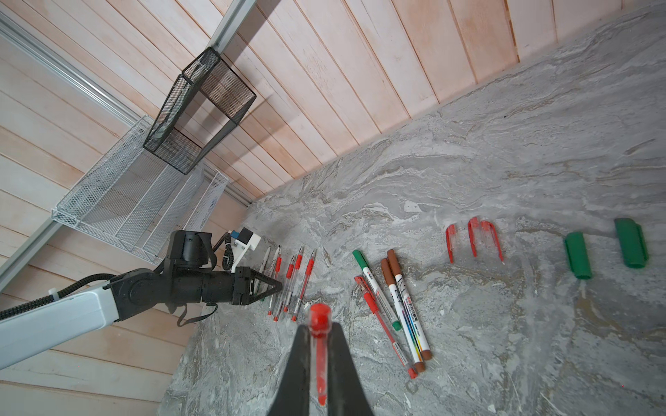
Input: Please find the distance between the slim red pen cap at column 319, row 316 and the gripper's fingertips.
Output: about 0.5 inches
